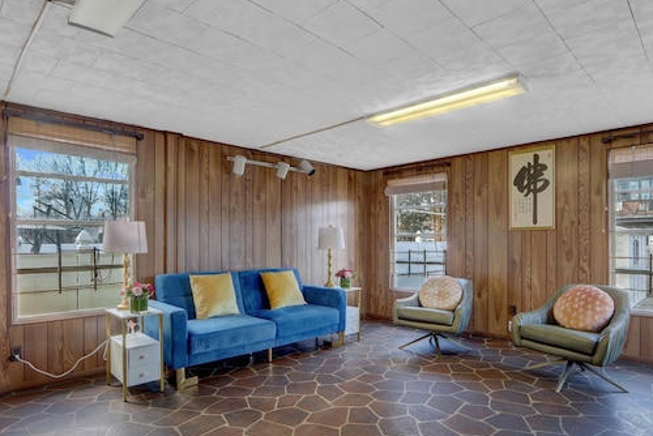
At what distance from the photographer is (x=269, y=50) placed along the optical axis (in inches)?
103

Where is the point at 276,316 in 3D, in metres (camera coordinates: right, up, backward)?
(-0.52, -1.04, -4.23)

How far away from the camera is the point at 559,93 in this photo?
3.24 meters

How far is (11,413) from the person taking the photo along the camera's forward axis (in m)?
3.02

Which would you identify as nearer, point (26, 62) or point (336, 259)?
point (26, 62)

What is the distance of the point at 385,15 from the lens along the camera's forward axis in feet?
7.18

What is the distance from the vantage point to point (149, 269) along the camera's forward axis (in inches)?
168

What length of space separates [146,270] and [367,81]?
2.92m

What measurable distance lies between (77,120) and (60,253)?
4.22ft

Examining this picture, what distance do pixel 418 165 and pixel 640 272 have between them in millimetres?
3002

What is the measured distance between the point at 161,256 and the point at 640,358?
510 cm

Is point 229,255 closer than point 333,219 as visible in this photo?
Yes

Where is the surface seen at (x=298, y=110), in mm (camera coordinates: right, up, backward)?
(-243, 963, -3737)

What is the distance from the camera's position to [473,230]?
17.5ft

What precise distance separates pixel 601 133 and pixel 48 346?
5.86m

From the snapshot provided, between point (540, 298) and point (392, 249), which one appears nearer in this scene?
point (540, 298)

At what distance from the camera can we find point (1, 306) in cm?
346

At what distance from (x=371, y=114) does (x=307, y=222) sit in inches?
92.0

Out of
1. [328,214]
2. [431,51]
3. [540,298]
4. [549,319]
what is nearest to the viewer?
[431,51]

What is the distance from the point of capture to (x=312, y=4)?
6.90 ft

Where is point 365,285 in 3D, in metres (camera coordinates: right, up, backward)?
(0.64, -1.10, -6.53)

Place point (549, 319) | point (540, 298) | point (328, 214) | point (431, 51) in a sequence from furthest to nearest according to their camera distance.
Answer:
point (328, 214) > point (540, 298) > point (549, 319) > point (431, 51)

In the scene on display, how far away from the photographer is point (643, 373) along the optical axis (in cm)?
359
